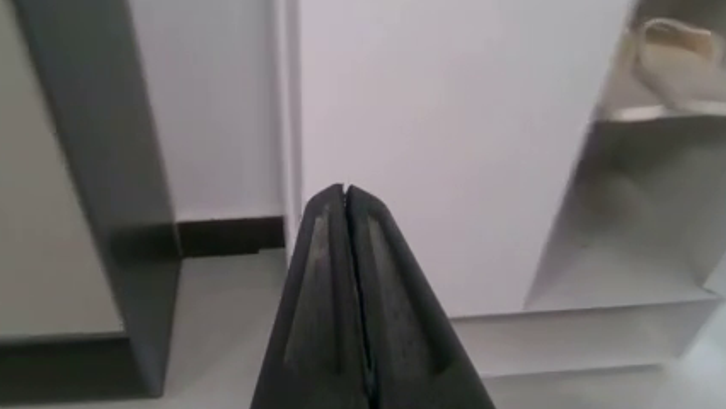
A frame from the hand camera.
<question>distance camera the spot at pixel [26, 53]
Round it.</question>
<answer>About 15 inches</answer>
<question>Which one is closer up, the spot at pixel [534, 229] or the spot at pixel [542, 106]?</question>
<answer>The spot at pixel [542, 106]</answer>
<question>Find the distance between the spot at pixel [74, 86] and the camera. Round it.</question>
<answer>About 18 inches</answer>
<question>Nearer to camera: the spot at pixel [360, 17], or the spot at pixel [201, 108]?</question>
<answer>The spot at pixel [360, 17]</answer>
